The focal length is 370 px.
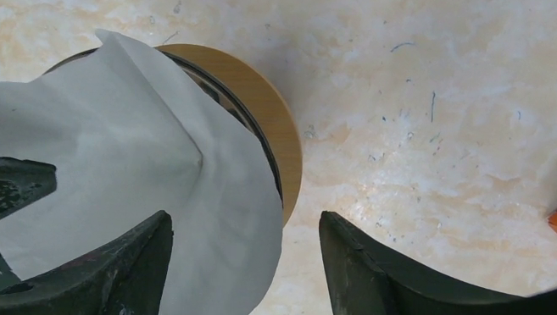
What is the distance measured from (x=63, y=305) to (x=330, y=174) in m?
0.278

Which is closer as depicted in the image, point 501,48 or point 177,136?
point 177,136

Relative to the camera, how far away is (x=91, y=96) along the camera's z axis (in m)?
0.125

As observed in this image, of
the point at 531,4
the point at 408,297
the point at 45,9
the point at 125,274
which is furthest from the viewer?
the point at 45,9

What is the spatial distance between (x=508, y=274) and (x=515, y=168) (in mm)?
97

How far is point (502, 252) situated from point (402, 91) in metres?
0.167

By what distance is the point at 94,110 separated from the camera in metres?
0.128

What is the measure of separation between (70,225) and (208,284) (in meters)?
0.062

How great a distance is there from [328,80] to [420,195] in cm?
12.7

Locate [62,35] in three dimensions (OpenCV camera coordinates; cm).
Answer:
(-19.7, -11.1, 32.3)

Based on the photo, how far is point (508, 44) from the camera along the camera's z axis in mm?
292

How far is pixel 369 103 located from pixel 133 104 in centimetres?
22.5

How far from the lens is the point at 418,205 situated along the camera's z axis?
324 millimetres

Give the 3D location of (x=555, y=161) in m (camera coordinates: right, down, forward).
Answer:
(0.223, 0.003, 0.306)

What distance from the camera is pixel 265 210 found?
12.7 cm

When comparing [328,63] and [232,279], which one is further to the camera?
[328,63]

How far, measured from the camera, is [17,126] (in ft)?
0.409

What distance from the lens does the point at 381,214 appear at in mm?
329

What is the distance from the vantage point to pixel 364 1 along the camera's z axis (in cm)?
29.4

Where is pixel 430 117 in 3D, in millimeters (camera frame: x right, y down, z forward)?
(124, -33, 308)

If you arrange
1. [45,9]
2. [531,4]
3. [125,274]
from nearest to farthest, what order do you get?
1. [125,274]
2. [531,4]
3. [45,9]

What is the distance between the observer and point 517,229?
1.052 ft

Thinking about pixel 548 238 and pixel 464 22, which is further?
pixel 548 238
